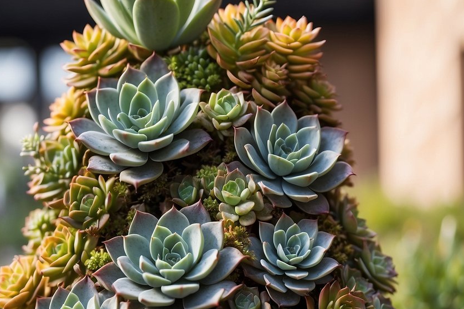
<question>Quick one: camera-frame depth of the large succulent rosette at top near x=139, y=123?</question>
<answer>76.7 cm</answer>
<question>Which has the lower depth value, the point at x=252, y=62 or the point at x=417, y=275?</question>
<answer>the point at x=252, y=62</answer>
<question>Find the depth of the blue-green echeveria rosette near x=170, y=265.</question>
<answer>75.0 cm</answer>
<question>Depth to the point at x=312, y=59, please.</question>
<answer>79.0 cm</answer>
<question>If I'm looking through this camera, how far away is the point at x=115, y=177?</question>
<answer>77.8 cm</answer>
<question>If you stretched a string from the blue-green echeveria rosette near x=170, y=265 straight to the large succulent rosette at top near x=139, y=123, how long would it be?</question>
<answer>12.3 cm</answer>
